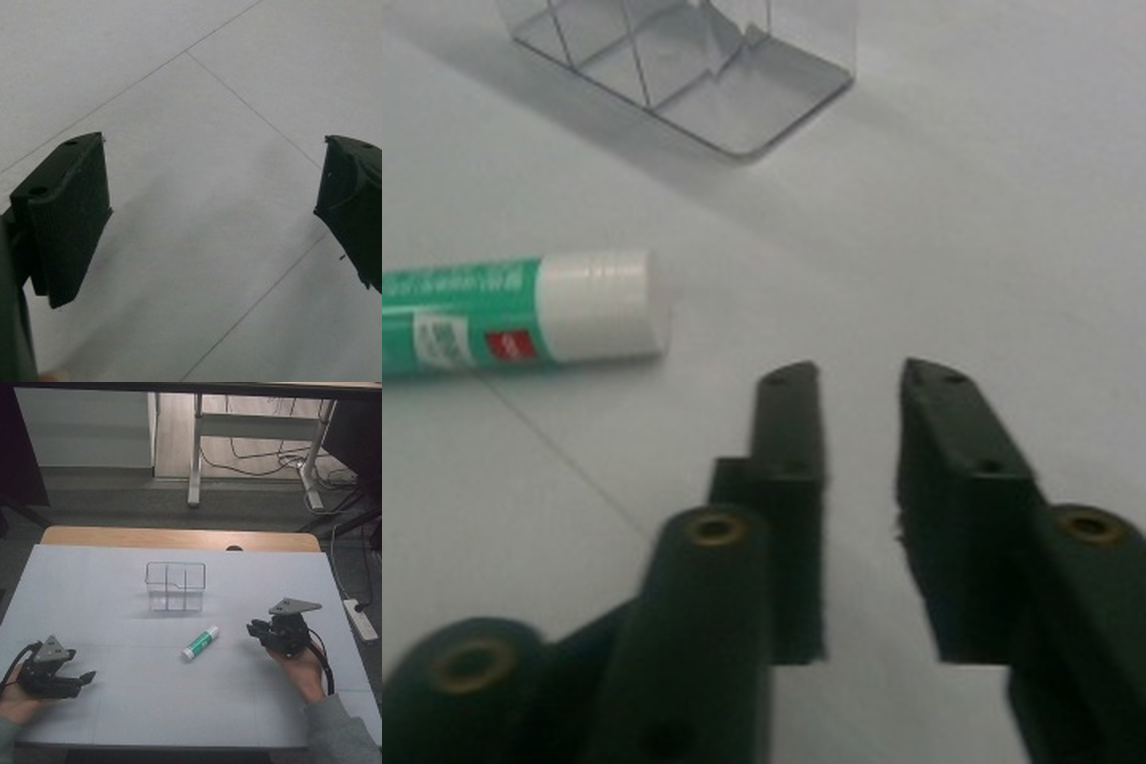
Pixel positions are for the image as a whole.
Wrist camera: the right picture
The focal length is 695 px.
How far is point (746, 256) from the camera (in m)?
0.19
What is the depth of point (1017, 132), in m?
0.22
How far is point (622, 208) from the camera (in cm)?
20.7
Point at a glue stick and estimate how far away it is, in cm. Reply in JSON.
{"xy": [447, 313], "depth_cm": 15.7}
